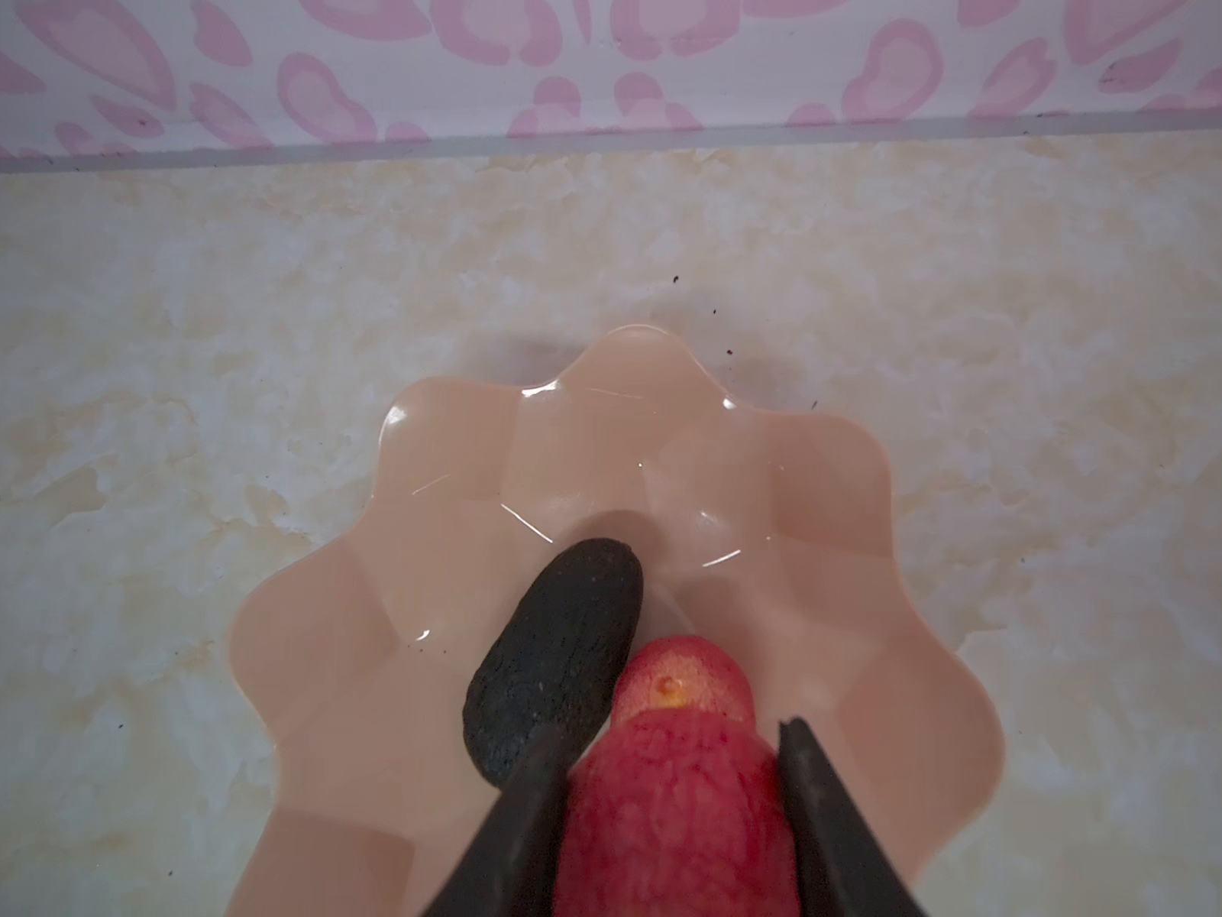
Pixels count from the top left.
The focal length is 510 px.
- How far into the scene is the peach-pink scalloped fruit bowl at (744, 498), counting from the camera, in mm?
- around 221 mm
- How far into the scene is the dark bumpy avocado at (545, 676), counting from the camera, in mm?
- around 183 mm
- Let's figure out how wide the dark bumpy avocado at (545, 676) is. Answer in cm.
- around 4.6 cm
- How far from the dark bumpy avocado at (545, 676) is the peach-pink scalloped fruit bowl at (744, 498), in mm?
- around 102 mm
